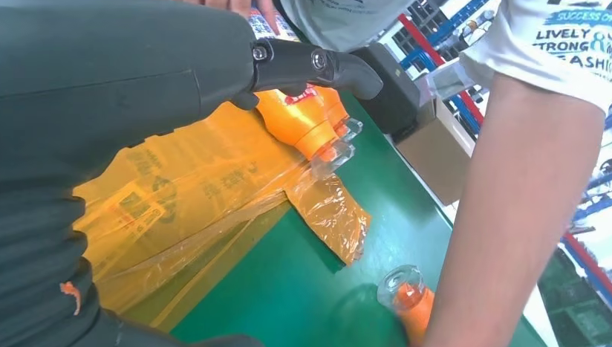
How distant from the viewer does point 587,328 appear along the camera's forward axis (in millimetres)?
2142

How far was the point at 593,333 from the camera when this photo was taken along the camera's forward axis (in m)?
2.138

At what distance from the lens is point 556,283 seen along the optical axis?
2.159m

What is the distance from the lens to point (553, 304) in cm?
217.7

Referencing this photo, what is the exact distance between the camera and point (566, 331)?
2.180m

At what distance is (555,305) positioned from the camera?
2176mm

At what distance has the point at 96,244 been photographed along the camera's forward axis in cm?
20.1

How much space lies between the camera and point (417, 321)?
1.158 ft

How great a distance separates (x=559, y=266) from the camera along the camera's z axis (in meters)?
2.145
